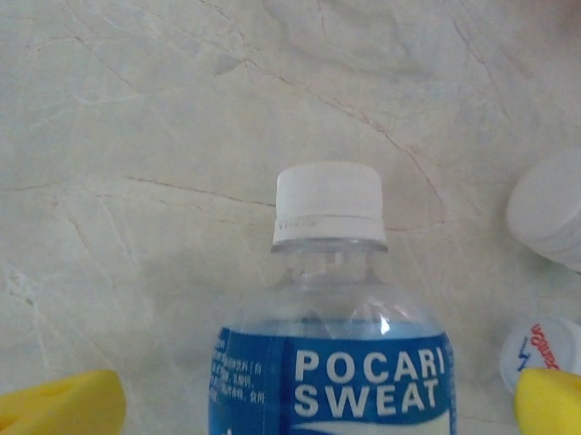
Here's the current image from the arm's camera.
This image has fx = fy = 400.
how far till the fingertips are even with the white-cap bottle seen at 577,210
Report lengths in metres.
0.05 m
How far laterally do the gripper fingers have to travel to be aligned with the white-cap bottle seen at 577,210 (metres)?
0.09 m to the right
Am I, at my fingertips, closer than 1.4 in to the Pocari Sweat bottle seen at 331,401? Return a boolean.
true
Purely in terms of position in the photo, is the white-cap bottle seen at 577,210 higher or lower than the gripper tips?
higher
